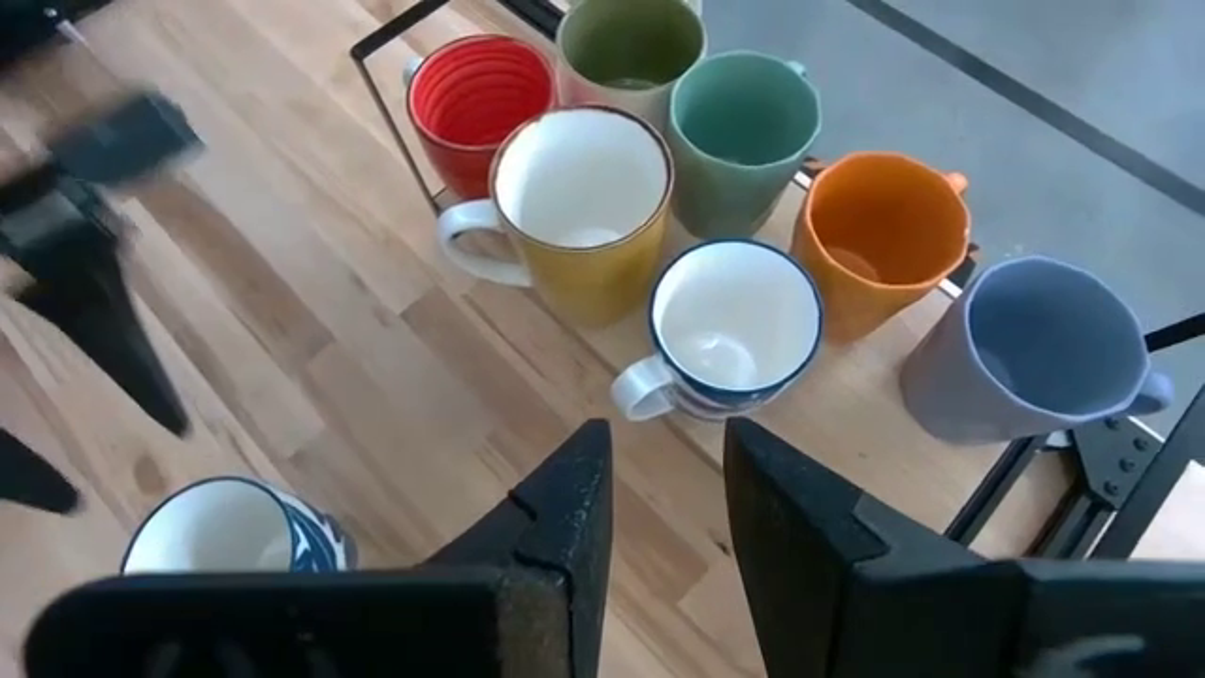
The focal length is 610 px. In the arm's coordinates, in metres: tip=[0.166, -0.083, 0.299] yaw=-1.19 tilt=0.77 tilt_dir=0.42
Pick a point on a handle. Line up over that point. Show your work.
Handle: at (642, 385)
Going straight down, the gripper lands at: (649, 558)
Error right in the image ≈ -0.004 m
Error up in the image ≈ 0.071 m
Image right, in the arm's axes = (cos(yaw), sin(yaw)) = (cos(-1.19), sin(-1.19)) = (0.372, -0.928)
Image up, in the arm's axes = (-sin(yaw), cos(yaw)) = (0.928, 0.372)
Move = error right * image right + error up * image up = -0.004 * (0.372, -0.928) + 0.071 * (0.928, 0.372) = (0.064, 0.030) m
New position = tip + move = (0.166, -0.083) + (0.064, 0.030) = (0.230, -0.053) m
Length of the move = sqrt(0.064^2 + 0.030^2) = 0.071 m
Lined up before moving (within 0.02 m)? 0.071 >= 0.02, so no
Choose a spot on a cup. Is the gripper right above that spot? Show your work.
Cup: at (232, 526)
Going straight down, the gripper lands at: (649, 558)
Error right in the image ≈ -0.231 m
Error up in the image ≈ 0.012 m
Image right, in the arm's axes = (cos(yaw), sin(yaw)) = (cos(-1.19), sin(-1.19)) = (0.372, -0.928)
Image up, in the arm's axes = (-sin(yaw), cos(yaw)) = (0.928, 0.372)
Move = error right * image right + error up * image up = -0.231 * (0.372, -0.928) + 0.012 * (0.928, 0.372) = (-0.075, 0.219) m
New position = tip + move = (0.166, -0.083) + (-0.075, 0.219) = (0.091, 0.136) m
Length of the move = sqrt((-0.075)^2 + 0.219^2) = 0.231 m
Lined up (within 0.02 m)? 0.231 >= 0.02, so no
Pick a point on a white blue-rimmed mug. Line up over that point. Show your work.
White blue-rimmed mug: at (735, 307)
Going straight down, the gripper lands at: (649, 558)
Error right in the image ≈ 0.052 m
Error up in the image ≈ 0.132 m
Image right, in the arm's axes = (cos(yaw), sin(yaw)) = (cos(-1.19), sin(-1.19)) = (0.372, -0.928)
Image up, in the arm's axes = (-sin(yaw), cos(yaw)) = (0.928, 0.372)
Move = error right * image right + error up * image up = 0.052 * (0.372, -0.928) + 0.132 * (0.928, 0.372) = (0.142, 0.001) m
New position = tip + move = (0.166, -0.083) + (0.142, 0.001) = (0.308, -0.082) m
Length of the move = sqrt(0.142^2 + 0.001^2) = 0.142 m
Lined up before moving (within 0.02 m)? 0.142 >= 0.02, so no
